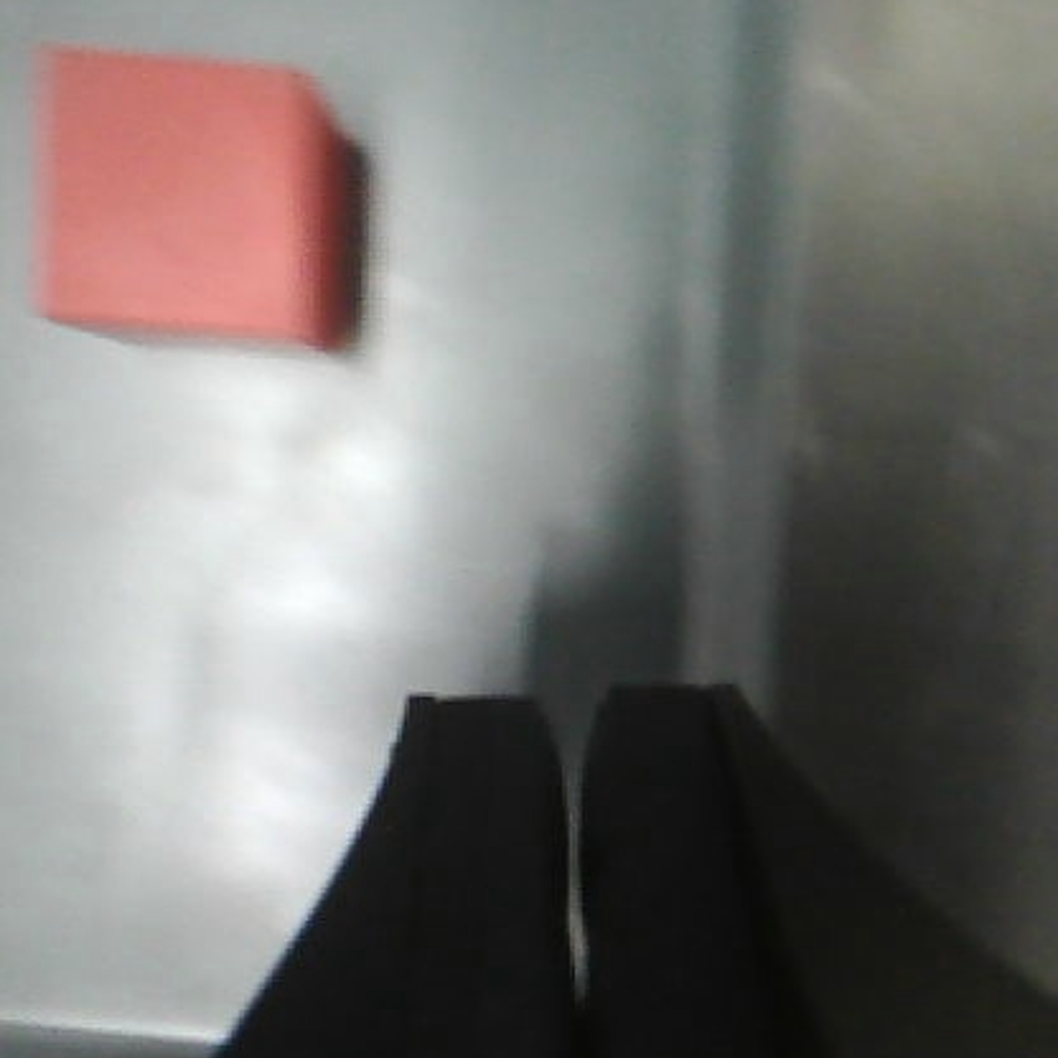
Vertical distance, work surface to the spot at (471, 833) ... 11.1 centimetres
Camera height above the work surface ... 20.1 centimetres
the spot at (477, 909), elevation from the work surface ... 11.9 centimetres
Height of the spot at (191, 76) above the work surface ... 3.5 centimetres
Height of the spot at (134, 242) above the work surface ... 3.6 centimetres
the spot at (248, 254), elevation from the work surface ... 3.6 centimetres
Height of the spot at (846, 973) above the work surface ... 13.0 centimetres
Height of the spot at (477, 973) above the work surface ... 12.5 centimetres
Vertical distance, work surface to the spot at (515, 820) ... 11.0 centimetres
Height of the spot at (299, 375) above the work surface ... 0.0 centimetres
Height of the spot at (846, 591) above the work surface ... 0.0 centimetres
